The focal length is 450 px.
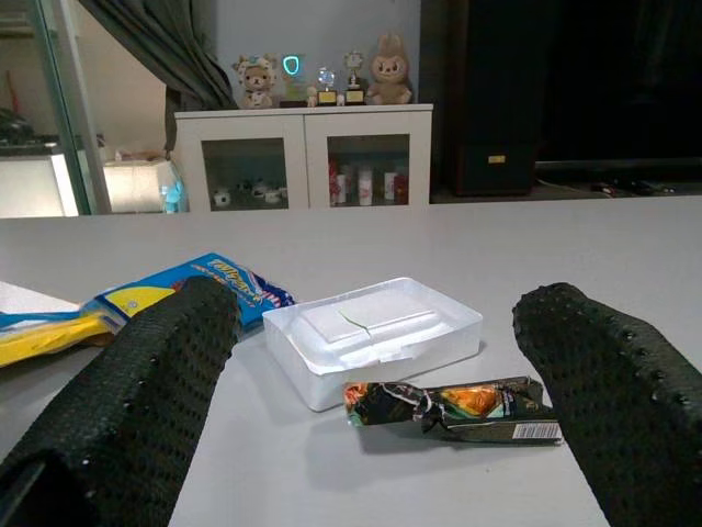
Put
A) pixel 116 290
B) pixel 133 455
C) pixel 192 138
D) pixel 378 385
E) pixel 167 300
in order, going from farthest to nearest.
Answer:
pixel 192 138
pixel 116 290
pixel 378 385
pixel 167 300
pixel 133 455

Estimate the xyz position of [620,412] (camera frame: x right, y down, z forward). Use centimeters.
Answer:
(4.4, 2.4, 7.0)

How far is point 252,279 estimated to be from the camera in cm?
42.7

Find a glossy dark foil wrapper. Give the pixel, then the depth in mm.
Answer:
(453, 404), 242 mm

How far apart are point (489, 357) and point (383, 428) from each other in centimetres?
11.3

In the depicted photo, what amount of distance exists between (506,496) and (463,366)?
0.366ft

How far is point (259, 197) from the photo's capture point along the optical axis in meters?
1.31

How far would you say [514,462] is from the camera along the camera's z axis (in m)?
0.24

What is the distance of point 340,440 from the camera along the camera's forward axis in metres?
0.26

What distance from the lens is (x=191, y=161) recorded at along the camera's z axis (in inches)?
48.13

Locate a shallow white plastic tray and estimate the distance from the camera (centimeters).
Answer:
(374, 329), 32.5 centimeters

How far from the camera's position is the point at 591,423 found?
78 mm

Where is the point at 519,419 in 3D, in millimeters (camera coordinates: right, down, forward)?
(96, 89, 244)

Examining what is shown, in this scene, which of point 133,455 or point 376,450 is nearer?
point 133,455

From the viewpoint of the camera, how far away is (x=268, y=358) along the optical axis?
34.8cm

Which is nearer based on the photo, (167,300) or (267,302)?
(167,300)

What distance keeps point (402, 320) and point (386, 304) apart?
31 mm

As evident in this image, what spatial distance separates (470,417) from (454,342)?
0.309ft

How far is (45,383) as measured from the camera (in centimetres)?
32.4
